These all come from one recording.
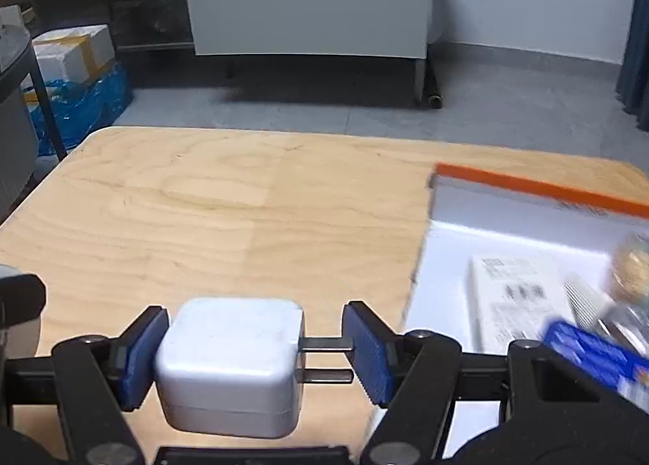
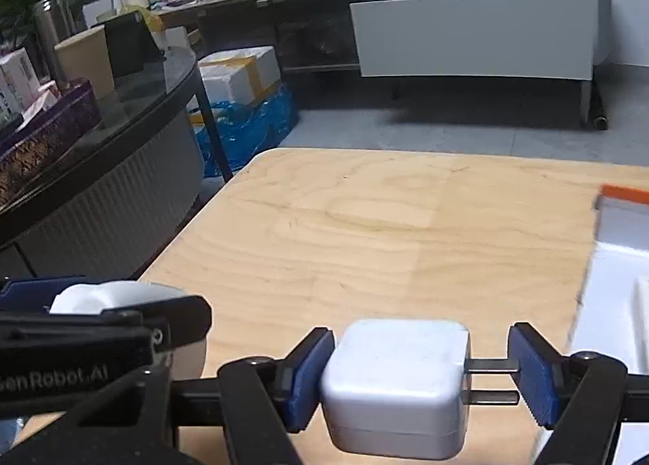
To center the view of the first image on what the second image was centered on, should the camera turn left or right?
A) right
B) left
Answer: B
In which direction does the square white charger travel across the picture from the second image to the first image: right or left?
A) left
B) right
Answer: A
